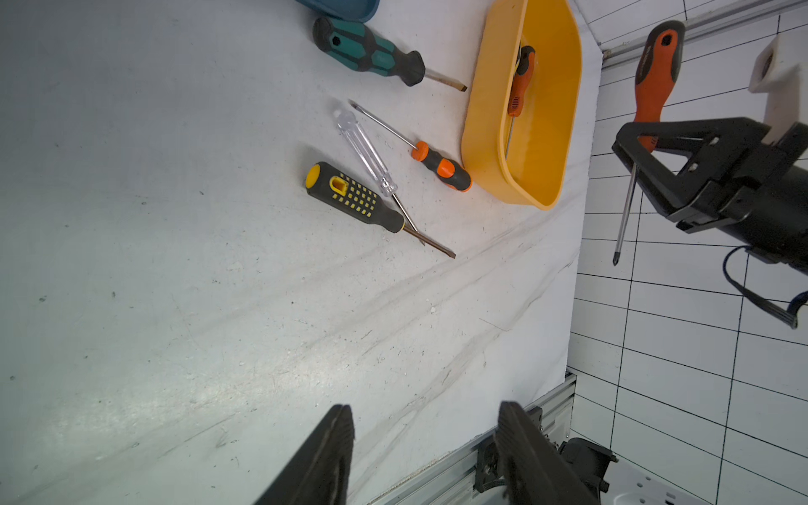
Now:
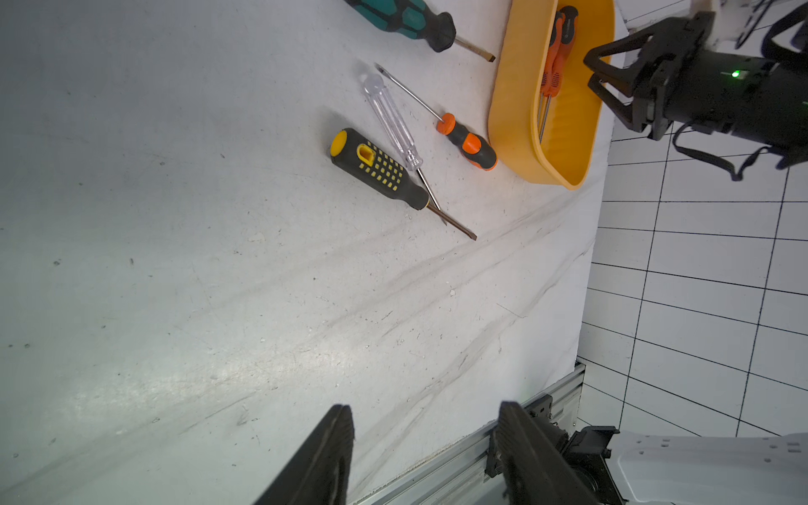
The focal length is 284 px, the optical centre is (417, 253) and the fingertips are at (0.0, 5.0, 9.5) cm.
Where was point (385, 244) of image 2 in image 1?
[363, 266]
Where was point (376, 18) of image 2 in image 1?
[347, 61]
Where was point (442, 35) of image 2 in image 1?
[412, 72]
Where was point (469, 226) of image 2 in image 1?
[448, 245]
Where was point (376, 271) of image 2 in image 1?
[355, 292]
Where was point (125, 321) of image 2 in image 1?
[106, 351]
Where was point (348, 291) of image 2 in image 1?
[327, 312]
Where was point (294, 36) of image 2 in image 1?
[270, 81]
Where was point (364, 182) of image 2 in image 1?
[340, 209]
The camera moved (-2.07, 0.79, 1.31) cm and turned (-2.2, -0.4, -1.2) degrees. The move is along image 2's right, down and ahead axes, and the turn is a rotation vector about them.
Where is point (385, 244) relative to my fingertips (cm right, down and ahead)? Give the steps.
In image 1: (363, 266)
Lens distortion: small
Without the rotation = (363, 266) rotated by (2.2, 0.4, 1.2) degrees = (365, 254)
Disparity in x = 365 − 385 = -20 px
Pixels from centre = 365 − 417 = -52 px
Depth = (focal length × move right − pixels from centre × move ahead) / disparity = (284 × (-2.07) − (-52) × 1.31) / (-20) = (-587.88 − (-68.12)) / (-20) = -519.76 / (-20) = 26.0 cm
Right of the camera = (x − centre x) × depth / focal length = (385 − 417) × 26.0 / 284 = -2.9 cm
Down from the camera = (y − centre y) × depth / focal length = (244 − 253) × 26.0 / 284 = -0.8 cm
From the fingertips = (right, down, depth) − fingertips = (-2.9, -0.8, 26.0) − (0.0, 5.0, 9.5) = (-2.9, -5.8, 16.5) cm
Between the fingers? no
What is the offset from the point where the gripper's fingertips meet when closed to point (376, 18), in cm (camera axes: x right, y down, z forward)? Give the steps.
In image 1: (347, 61)
Lens distortion: small
Without the rotation = (347, 61) rotated by (2.2, 0.4, 1.2) degrees = (351, 44)
Disparity in y = 44 − 18 = 26 px
Pixels from centre = 44 − 253 = -209 px
Depth = (focal length × move down − pixels from centre × move ahead) / disparity = (284 × 0.79 − (-209) × 1.31) / 26 = (224.36 − (-273.79)) / 26 = 498.15 / 26 = 19.2 cm
Right of the camera ≈ -2.8 cm
Down from the camera ≈ -14.9 cm
From the fingertips = (right, down, depth) − fingertips = (-2.8, -14.9, 19.2) − (0.0, 5.0, 9.5) = (-2.8, -19.9, 9.7) cm
Between the fingers? no
